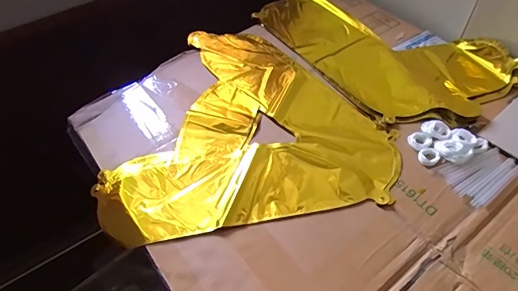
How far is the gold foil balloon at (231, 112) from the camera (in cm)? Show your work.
Endpoints: (91, 194), (394, 143)
Physical span ≈ 43.9 cm
Apparent span = sqrt((394 - 91)^2 + (194 - 143)^2) = 307 px
Focal length ≈ 370 px
Distance = focal length * physical span / apparent span = 370 * 43.9 / 307 = 52.9 cm
